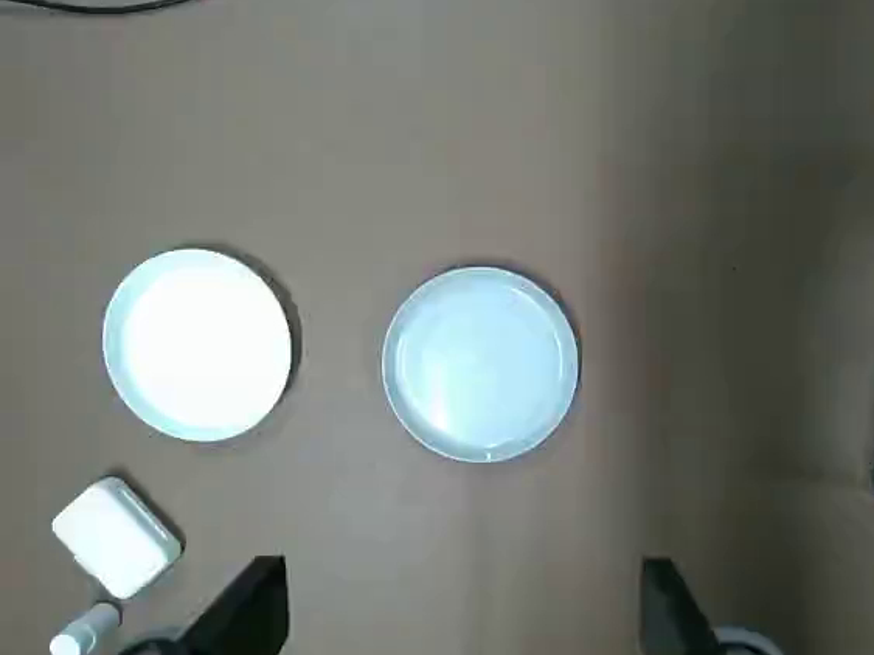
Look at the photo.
9 in forward along the gripper axis — would that still leave it short of the rimmed pale gray plate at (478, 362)? (Y/N)

Y

aligned with the rimmed pale gray plate within 1.5 in? (Y/N)

Y

